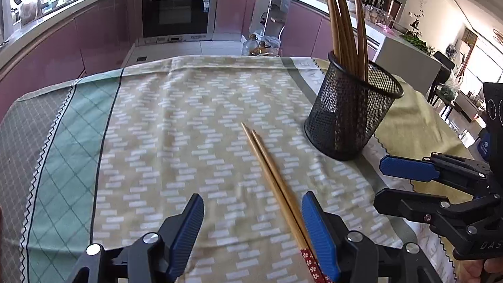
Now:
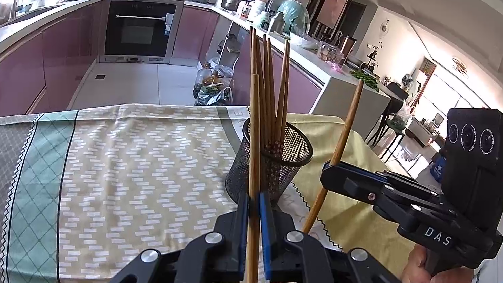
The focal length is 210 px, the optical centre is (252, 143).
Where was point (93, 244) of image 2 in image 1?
[142, 207]
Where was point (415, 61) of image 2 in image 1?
[457, 31]
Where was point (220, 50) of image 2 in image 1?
[263, 21]
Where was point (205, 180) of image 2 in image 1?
[281, 126]
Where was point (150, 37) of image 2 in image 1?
[189, 15]
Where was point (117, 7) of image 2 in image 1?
out of view
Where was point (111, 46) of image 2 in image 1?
[149, 29]
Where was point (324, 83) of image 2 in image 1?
[379, 43]
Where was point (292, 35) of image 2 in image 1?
out of view
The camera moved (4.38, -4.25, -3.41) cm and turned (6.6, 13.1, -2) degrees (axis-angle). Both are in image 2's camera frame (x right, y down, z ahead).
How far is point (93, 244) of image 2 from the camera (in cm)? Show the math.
Match in image 1: (142, 207)
Lens distortion: too large to triangulate
Depth ≈ 15.2 cm
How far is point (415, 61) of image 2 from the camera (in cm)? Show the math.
Match in image 1: (457, 31)
Lens distortion: too large to triangulate
Depth ≈ 477.4 cm
